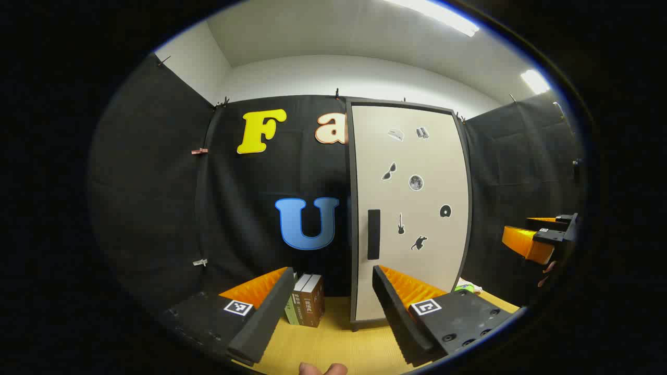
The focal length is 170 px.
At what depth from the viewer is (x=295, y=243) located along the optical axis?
0.791 metres

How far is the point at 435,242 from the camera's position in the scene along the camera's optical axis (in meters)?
0.400

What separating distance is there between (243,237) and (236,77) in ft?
4.366

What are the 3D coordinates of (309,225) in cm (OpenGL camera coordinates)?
(-11.8, -20.2, -81.1)

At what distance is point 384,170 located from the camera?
16.48 inches

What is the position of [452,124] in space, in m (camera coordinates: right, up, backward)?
(0.403, 0.249, -0.412)

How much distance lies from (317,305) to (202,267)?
0.661 m

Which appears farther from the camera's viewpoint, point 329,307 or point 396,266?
point 329,307

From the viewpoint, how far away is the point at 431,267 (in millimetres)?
397

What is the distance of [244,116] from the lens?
32.07 inches

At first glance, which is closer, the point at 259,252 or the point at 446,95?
the point at 259,252

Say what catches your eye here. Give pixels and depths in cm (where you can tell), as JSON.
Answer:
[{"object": "dark vertical handle", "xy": [373, 234], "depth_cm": 38.9}, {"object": "tall beige cabinet", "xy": [411, 208], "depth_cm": 41.0}, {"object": "wooden table", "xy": [333, 338]}]

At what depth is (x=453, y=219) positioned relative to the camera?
1.316 ft

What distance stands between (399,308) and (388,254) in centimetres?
37.3

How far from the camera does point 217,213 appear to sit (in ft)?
2.364

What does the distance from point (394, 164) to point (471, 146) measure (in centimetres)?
105.8

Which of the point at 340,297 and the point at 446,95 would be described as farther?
the point at 446,95

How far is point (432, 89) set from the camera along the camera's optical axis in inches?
36.97
